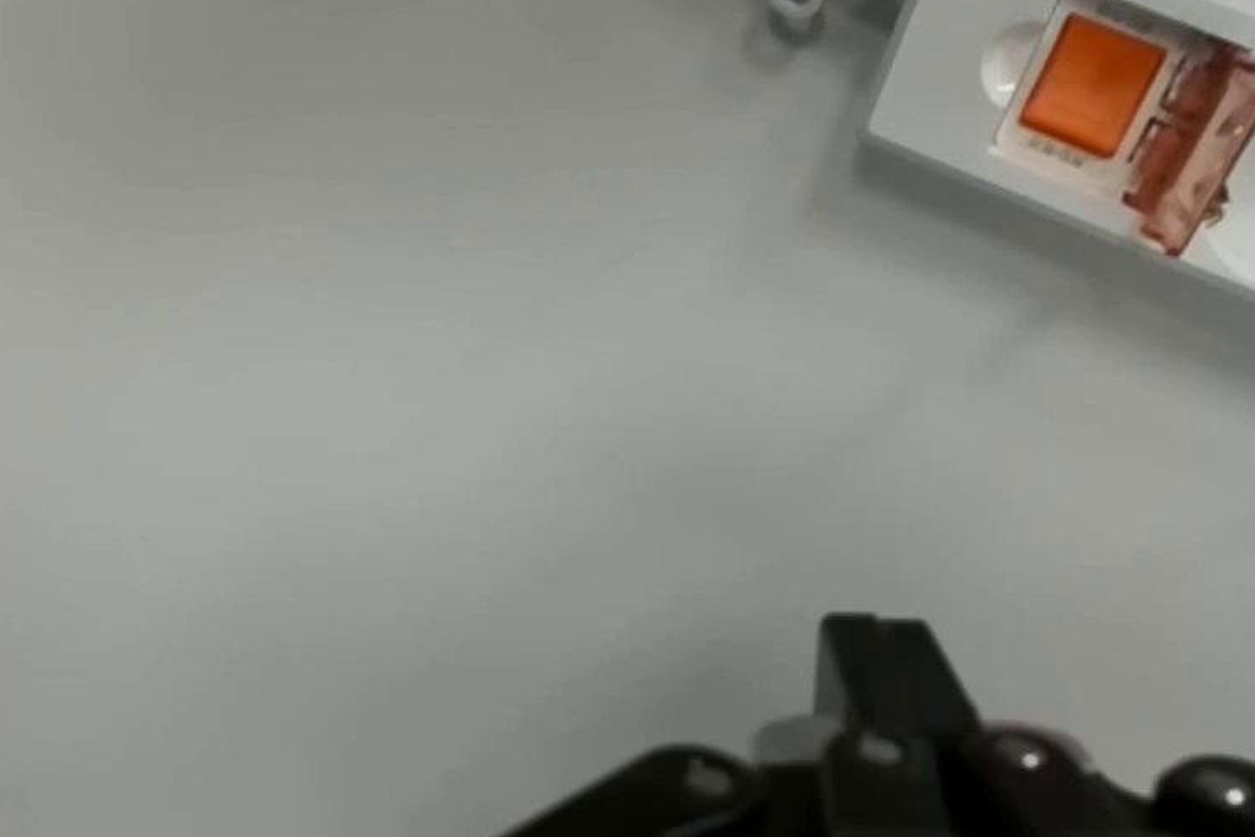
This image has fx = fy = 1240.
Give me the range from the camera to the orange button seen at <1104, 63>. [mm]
238 mm
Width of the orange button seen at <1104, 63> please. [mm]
21 mm
